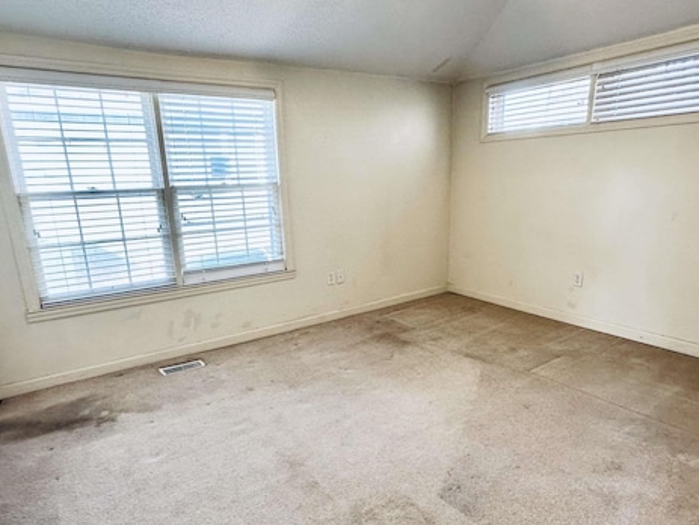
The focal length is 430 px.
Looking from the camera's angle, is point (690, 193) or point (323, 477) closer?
point (323, 477)

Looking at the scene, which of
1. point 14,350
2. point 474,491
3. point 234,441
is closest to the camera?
point 474,491

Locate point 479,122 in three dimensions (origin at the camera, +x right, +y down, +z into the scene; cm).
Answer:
(126, -134, 433)

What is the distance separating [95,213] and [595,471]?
10.5ft

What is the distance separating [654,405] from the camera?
2471 millimetres

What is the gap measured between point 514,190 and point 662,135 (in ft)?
3.92

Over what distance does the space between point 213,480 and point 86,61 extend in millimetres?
2588

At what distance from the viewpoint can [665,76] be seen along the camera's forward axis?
10.2 feet

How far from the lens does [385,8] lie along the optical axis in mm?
3050

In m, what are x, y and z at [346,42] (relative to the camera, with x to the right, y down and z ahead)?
(-0.03, -1.63, 3.33)

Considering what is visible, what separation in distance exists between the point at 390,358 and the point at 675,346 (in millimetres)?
2092

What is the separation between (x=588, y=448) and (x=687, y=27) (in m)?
2.78

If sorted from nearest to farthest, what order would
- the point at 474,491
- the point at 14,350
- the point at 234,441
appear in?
the point at 474,491 < the point at 234,441 < the point at 14,350

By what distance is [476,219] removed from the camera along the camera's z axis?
450 centimetres

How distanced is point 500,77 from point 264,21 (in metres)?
2.27

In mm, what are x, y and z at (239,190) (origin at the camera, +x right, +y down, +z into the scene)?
(-876, -555, 3418)

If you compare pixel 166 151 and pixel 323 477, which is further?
pixel 166 151

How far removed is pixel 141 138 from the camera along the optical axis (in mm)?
2965

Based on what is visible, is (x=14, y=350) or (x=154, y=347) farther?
(x=154, y=347)

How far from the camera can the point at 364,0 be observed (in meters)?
2.94

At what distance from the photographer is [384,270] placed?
4.35 meters

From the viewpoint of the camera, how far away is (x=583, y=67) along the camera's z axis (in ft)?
11.5

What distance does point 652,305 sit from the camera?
10.8 feet
